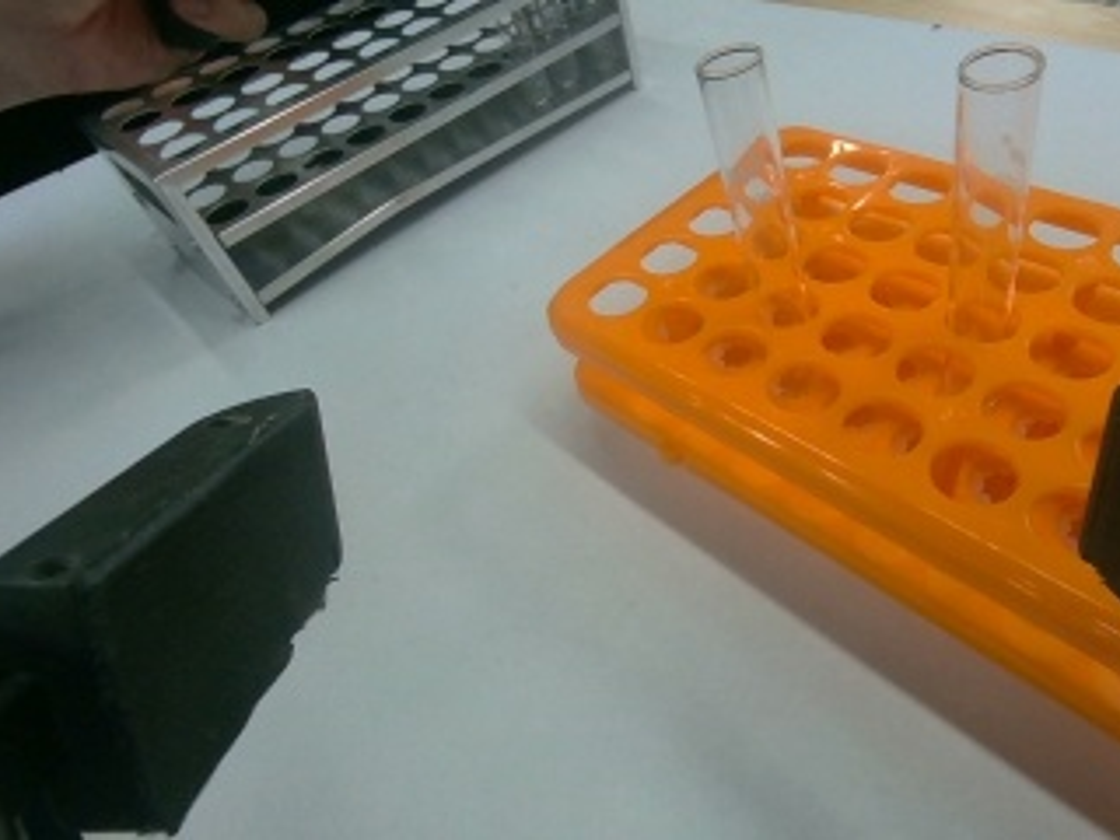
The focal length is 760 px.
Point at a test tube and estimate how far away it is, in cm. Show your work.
Position in the image: (1002, 71)
Endpoints: (953, 187), (1026, 195)
Span in the image = sqrt((1026 - 953)^2 + (195 - 187)^2) = 73 px
True span: about 1.5 cm
Distance from the camera = focal length * true span / span in the image = 760 * 1.5 / 73 = 15.6 cm
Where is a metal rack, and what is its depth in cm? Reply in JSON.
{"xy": [323, 124], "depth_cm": 33.8}
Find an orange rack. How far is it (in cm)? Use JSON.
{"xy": [904, 439], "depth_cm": 17.6}
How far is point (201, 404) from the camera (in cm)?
30.1
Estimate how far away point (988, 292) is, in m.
0.18
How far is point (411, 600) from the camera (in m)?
0.22
